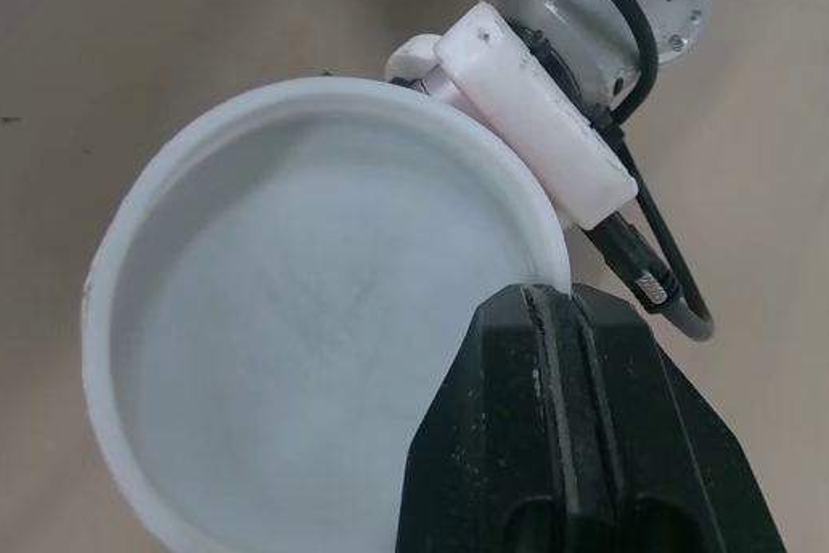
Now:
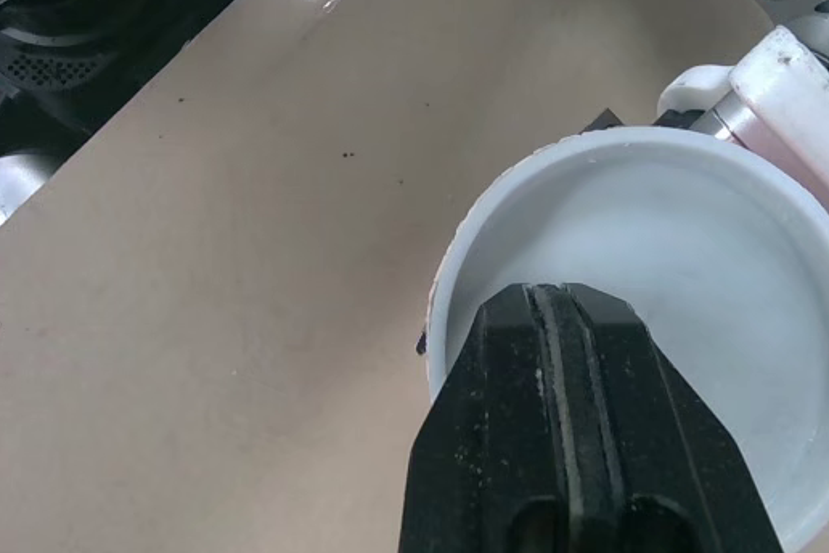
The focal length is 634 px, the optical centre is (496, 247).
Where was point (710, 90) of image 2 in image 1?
[428, 61]
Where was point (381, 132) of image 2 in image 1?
[55, 89]
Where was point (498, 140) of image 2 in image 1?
[209, 103]
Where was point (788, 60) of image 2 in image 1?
[487, 37]
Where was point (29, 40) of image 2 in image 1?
out of view
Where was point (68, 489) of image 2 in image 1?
out of view
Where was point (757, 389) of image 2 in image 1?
hidden
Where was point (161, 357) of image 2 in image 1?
out of view
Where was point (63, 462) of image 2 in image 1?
out of view
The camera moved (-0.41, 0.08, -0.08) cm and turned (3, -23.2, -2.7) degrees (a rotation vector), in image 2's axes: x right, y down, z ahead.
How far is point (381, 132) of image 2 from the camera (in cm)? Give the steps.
Same point in image 1: (55, 89)
Lens distortion: small
Corrected for the turn = (55, 89) rotated by (-3, 23.2, 2.7) degrees = (374, 135)
Disparity in x = 374 − 381 = -7 px, too small to triangulate
Depth by eye ≈ 22.9 cm
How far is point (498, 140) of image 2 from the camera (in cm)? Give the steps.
Same point in image 1: (209, 103)
Lens distortion: small
Corrected for the turn = (209, 103) rotated by (-3, 23.2, 2.7) degrees = (490, 143)
Disparity in x = 490 − 498 = -8 px, too small to triangulate
Depth by eye ≈ 23.3 cm
